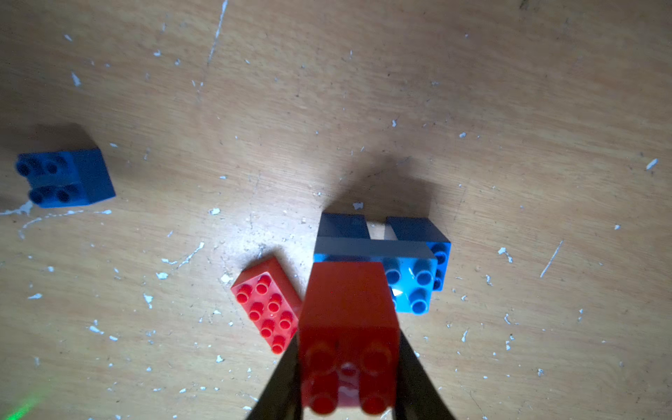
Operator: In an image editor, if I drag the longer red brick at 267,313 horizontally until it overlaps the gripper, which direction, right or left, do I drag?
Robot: right
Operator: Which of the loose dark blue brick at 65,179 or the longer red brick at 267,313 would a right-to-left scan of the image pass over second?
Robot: the loose dark blue brick
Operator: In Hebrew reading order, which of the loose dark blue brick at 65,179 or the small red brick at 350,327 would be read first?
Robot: the small red brick
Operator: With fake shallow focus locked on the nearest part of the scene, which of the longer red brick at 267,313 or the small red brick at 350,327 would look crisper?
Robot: the small red brick
